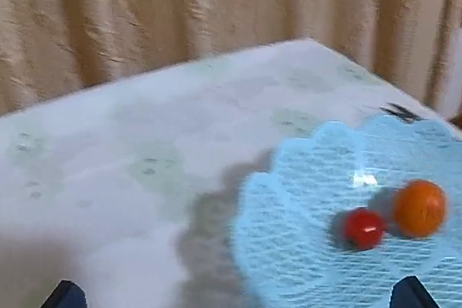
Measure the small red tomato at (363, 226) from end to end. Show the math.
Physical span ≈ 2.5 cm
Edge pixels: (354, 246), (372, 210)
Span in pixels = √((372 − 354)² + (246 − 210)²) = 40 px
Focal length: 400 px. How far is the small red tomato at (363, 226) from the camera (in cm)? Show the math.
Distance = focal length × physical span / span in pixels = 400 × 2.5 / 40 = 25.0 cm
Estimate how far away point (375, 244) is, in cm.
24.8
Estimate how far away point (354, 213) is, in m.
0.248
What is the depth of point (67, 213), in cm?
29.5
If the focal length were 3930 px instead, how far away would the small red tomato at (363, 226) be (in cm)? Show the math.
Distance = focal length × physical span / span in pixels = 3930 × 2.5 / 40 = 245.6 cm
